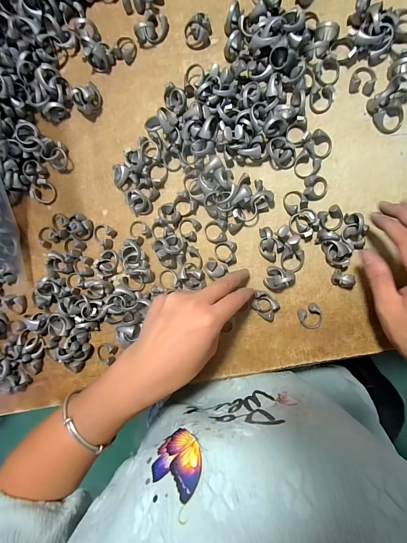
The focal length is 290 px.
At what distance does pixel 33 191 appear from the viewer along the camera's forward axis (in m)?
0.325

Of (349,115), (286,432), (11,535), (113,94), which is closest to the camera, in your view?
(286,432)

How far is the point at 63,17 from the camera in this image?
0.310 metres

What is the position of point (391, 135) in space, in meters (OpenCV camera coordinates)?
(0.185, -0.133, 0.286)

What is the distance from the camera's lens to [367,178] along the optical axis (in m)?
0.292

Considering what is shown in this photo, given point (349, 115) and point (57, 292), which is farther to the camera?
point (57, 292)

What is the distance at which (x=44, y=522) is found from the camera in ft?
0.805

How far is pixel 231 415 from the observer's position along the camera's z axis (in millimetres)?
256

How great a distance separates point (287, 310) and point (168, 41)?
12.19 inches

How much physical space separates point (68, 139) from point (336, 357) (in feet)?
1.239

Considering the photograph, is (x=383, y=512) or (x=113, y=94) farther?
(x=113, y=94)

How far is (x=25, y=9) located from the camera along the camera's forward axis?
0.297 m

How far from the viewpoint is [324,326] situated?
307 mm

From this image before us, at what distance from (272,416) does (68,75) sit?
0.400m

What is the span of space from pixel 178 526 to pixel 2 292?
0.318 metres

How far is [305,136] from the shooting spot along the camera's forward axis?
0.286 m

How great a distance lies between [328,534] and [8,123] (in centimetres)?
43.0

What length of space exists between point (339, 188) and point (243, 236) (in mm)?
108

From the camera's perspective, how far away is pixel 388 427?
1.389ft

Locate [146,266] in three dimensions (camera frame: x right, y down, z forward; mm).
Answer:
(-62, -6, 320)

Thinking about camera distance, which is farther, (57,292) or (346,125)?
(57,292)

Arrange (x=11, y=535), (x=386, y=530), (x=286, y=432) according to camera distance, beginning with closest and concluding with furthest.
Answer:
(x=386, y=530) → (x=286, y=432) → (x=11, y=535)

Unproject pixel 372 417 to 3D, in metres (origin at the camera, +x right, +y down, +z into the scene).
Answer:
(0.211, 0.182, 0.363)
